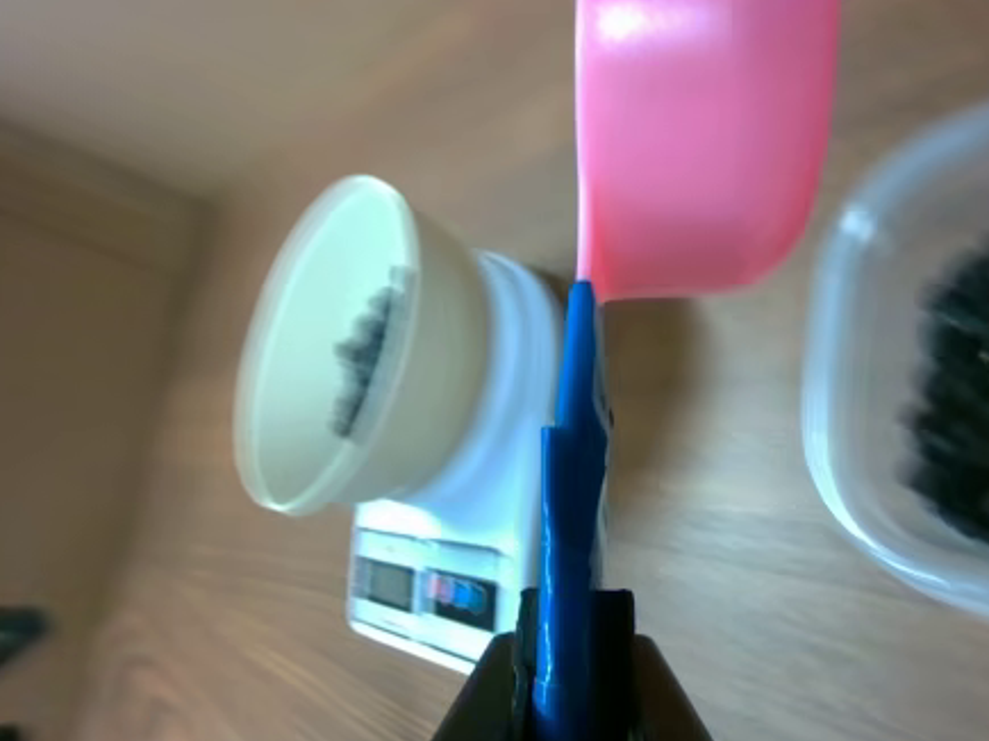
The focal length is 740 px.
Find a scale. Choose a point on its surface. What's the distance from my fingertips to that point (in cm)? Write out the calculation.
Where the fingertips would meet: pixel (577, 671), depth ≈ 9.5 cm
Scale: pixel (446, 537), depth ≈ 38.1 cm
Forward = object depth - fingertip depth = 38.1 - 9.5 = 28.6 cm
Right of the fingertips ≈ -6.8 cm
Down from the fingertips ≈ 3.6 cm
Distance = √(forward² + right² + down²) = √(28.6² + (-6.8)² + 3.6²) = 29.6 cm
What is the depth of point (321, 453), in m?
0.411
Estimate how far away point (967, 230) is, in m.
0.200
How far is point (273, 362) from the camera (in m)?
0.420
